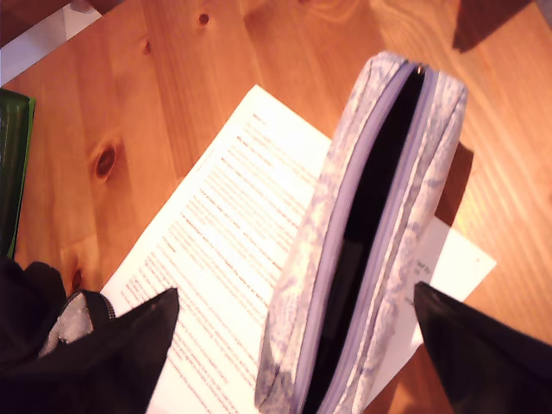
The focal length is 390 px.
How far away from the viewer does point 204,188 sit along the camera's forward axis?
0.311 m

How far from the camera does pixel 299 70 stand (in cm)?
29.2

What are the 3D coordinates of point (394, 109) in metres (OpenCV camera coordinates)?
(0.048, -0.043, 0.167)

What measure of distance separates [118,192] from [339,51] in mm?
221

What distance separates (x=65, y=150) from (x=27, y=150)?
0.194 feet

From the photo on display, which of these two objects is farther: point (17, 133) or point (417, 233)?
point (17, 133)

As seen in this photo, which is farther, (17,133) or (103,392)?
(17,133)

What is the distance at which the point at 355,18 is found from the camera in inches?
11.03

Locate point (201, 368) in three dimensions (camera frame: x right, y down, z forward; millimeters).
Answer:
(-59, 114, 285)

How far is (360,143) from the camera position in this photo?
16.5 centimetres

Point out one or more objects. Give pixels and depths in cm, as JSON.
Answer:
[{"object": "printed sheet", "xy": [215, 233], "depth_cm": 30.0}]

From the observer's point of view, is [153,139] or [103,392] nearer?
[103,392]

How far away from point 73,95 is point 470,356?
420mm

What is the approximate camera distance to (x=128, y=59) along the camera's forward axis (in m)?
0.369

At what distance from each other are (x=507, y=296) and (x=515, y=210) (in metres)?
0.048

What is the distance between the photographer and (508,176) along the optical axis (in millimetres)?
225

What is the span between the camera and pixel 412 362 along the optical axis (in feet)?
0.752

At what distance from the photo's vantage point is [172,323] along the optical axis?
125 millimetres
